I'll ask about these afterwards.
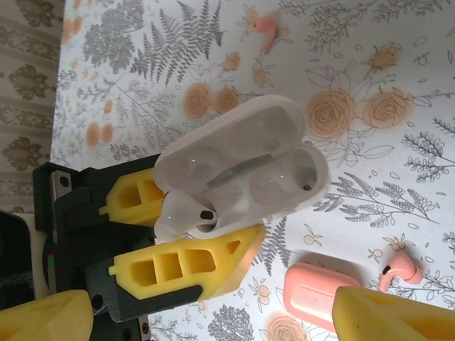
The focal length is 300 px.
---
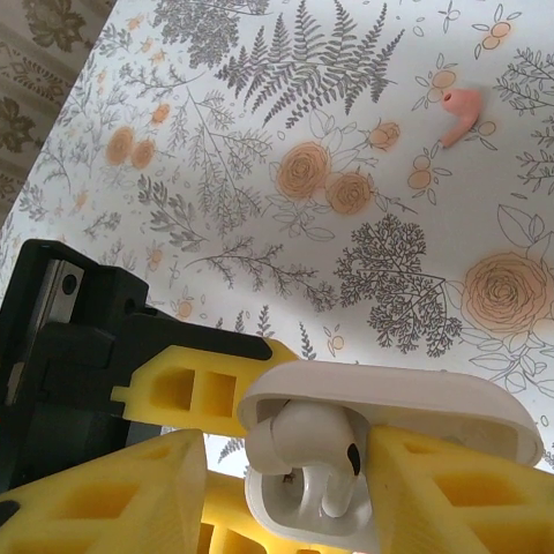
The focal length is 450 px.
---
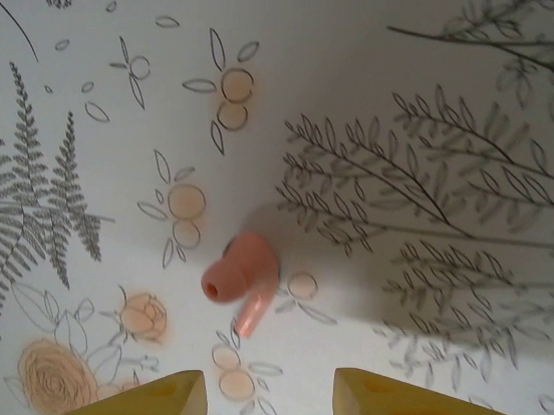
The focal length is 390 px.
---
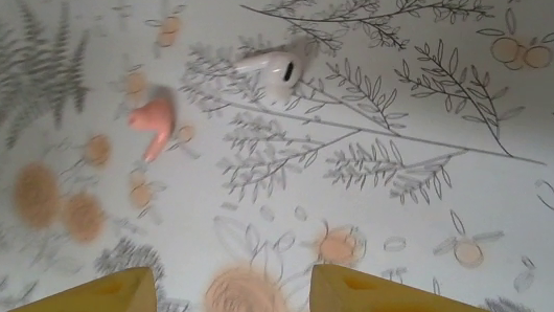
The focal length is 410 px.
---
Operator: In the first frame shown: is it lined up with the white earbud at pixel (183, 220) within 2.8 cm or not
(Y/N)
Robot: Y
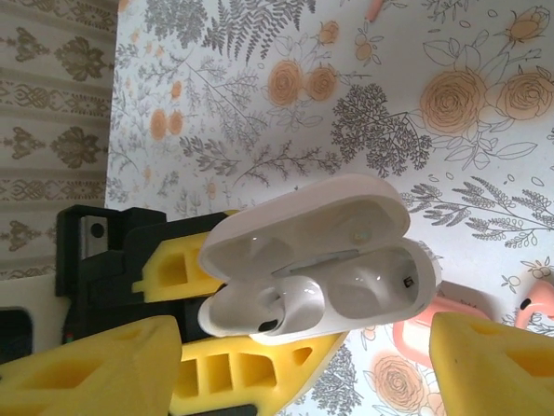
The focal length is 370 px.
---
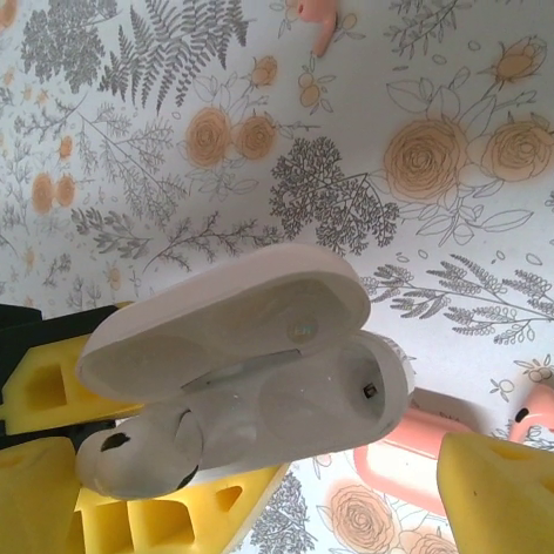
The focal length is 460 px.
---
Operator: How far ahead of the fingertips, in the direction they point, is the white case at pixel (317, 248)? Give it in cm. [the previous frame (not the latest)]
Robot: 1.1 cm
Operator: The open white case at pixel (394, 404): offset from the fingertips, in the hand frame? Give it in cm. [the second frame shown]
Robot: 2.0 cm right, 1.4 cm up and 0.3 cm back
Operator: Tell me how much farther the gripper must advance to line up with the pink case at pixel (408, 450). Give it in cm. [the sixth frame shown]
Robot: 9.2 cm
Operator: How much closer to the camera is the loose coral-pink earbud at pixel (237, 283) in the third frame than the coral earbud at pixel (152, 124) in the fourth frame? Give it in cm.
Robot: 10.0 cm
